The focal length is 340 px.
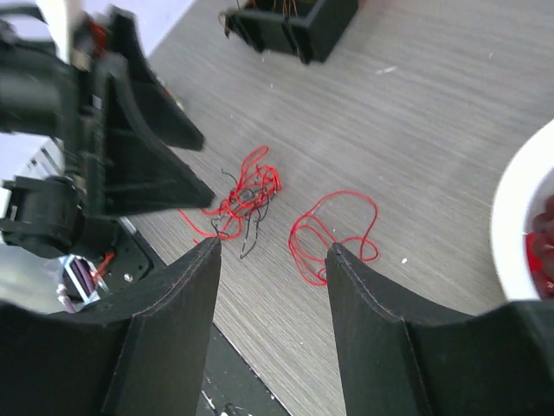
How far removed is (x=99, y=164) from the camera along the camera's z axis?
0.650 ft

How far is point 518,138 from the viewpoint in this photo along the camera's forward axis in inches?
13.18

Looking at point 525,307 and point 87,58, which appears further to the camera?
point 87,58

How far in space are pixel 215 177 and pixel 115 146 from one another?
26.4 centimetres

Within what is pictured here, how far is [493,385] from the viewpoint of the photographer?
41mm

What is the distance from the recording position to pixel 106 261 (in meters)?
0.476

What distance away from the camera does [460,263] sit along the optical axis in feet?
1.043

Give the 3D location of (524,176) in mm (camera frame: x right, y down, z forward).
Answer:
(140, -18, 191)

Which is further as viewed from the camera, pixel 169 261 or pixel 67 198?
pixel 169 261

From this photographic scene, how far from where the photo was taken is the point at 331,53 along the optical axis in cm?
46.4

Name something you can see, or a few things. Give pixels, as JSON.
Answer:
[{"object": "dark strand", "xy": [247, 195]}]

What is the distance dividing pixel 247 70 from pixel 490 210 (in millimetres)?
381

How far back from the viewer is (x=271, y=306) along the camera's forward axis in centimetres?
37.6

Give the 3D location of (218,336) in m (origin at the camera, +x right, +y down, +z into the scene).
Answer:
(-0.069, 0.148, 0.388)

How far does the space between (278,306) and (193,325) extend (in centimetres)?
28.0

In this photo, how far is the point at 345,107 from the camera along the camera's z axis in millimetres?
425

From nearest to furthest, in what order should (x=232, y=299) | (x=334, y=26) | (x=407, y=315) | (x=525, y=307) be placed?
(x=525, y=307)
(x=407, y=315)
(x=232, y=299)
(x=334, y=26)

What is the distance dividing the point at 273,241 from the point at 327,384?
160mm
